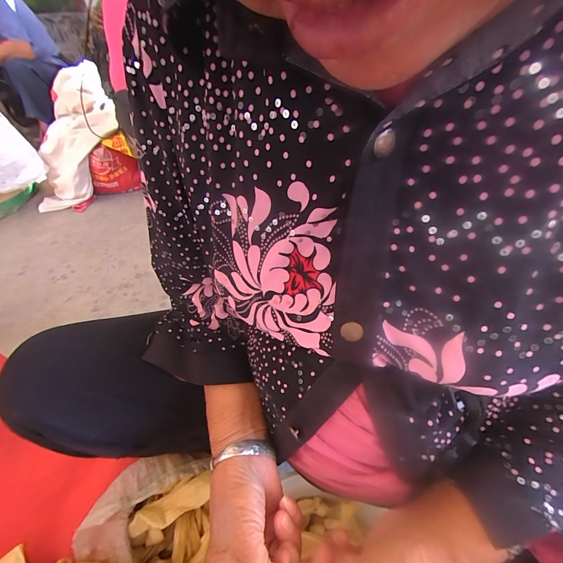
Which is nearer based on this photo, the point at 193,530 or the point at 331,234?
the point at 331,234

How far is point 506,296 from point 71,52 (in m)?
2.968

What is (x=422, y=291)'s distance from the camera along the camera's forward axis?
144 millimetres

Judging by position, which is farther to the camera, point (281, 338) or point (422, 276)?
point (281, 338)

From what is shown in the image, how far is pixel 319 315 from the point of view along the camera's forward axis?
173 mm

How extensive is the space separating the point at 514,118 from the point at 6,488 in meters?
0.701

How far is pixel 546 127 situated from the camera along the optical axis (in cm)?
10.7

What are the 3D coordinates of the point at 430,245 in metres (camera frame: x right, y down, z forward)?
(0.074, -0.018, 0.137)

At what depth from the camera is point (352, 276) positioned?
14.9cm

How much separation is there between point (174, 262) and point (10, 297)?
0.952 meters

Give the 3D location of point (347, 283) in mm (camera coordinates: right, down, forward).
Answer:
(36, 1, 151)

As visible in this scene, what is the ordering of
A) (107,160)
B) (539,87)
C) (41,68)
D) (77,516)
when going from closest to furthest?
(539,87) < (77,516) < (107,160) < (41,68)

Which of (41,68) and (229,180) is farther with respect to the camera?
(41,68)

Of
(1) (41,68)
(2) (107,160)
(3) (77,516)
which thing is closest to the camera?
(3) (77,516)

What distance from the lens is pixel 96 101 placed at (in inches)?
43.45

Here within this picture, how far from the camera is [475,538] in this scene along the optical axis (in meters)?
0.171

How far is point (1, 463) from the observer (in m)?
0.427

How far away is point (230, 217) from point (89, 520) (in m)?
0.400

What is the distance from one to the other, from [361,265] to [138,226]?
114.5cm

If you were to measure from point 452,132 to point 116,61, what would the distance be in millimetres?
1145

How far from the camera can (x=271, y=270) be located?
0.178 meters

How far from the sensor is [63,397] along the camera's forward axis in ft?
0.881

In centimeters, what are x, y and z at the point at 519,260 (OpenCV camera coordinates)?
(10.9, -1.0, 12.5)
